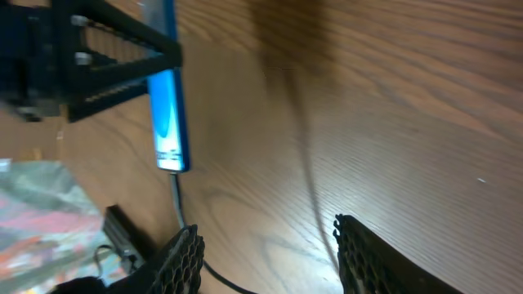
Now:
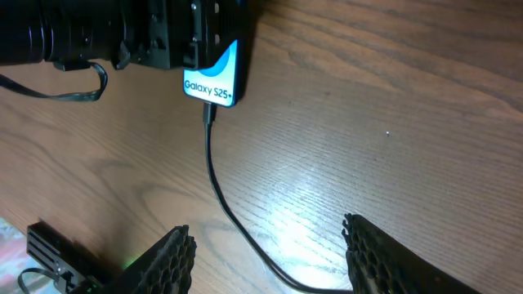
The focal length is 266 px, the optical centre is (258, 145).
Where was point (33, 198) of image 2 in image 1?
[114, 184]
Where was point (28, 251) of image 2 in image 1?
[102, 229]
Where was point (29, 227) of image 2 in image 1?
[106, 208]
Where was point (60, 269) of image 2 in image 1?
[127, 251]
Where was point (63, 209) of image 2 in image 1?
[136, 198]
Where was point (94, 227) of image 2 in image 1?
[160, 220]
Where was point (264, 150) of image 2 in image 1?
[337, 177]
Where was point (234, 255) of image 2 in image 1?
[289, 274]
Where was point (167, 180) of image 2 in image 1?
[235, 189]
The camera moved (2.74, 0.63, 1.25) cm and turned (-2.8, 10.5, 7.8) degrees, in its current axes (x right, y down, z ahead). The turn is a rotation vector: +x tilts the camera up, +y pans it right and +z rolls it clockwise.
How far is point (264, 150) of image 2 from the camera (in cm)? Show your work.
In image 1: (337, 177)
Lens distortion: small
With the camera's turn undone = (337, 177) rotated by (2.8, -10.5, -7.8) degrees = (289, 156)
Shift in x = 289 − 264 = 25 px
Pixels from centre = 289 − 258 = 31 px
Depth = (focal length × move right − pixels from centre × move ahead) ÷ shift = (266 × 2.74 − 31 × 1.25) ÷ 25 = (728.84 − 38.75) ÷ 25 = 690.09 ÷ 25 = 27.6 cm
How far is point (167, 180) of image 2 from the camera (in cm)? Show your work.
In image 1: (235, 189)
Lens distortion: small
With the camera's turn undone = (235, 189) rotated by (2.8, -10.5, -7.8) degrees = (191, 183)
Shift in x = 191 − 167 = 24 px
Pixels from centre = 191 − 258 = -67 px
Depth = (focal length × move right − pixels from centre × move ahead) ÷ shift = (266 × 2.74 − (-67) × 1.25) ÷ 24 = (728.84 − (-83.75)) ÷ 24 = 812.59 ÷ 24 = 33.9 cm
